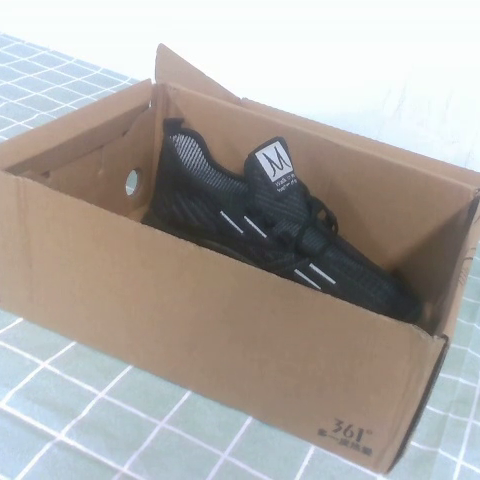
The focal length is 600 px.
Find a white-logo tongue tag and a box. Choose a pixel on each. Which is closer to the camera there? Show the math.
White-logo tongue tag: pixel (272, 157), depth ≈ 50.4 cm
Box: pixel (337, 374), depth ≈ 36.8 cm
Comparison: 36.8 < 50.4
Closer: box
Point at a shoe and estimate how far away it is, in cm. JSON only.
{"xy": [261, 219], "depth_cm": 50.4}
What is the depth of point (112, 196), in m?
0.570
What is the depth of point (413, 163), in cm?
51.8
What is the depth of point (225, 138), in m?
0.573
